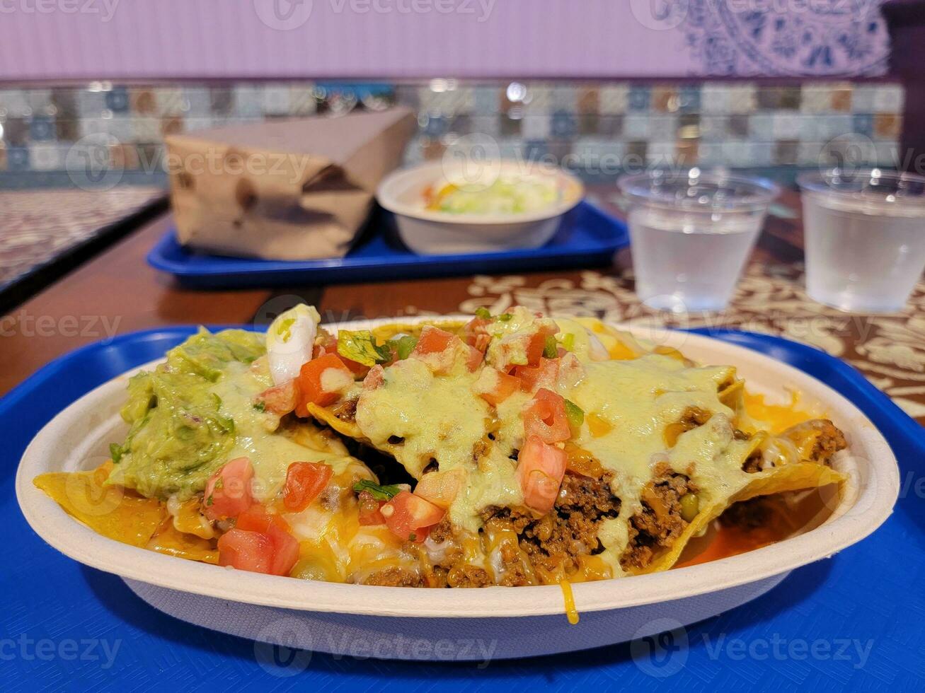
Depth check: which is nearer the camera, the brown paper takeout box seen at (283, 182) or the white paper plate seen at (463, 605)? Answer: white paper plate
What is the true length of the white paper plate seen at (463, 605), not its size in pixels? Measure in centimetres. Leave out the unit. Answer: 24.7
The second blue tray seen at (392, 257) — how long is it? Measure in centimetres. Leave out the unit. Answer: 29.8
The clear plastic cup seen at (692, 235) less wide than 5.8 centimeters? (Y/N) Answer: N
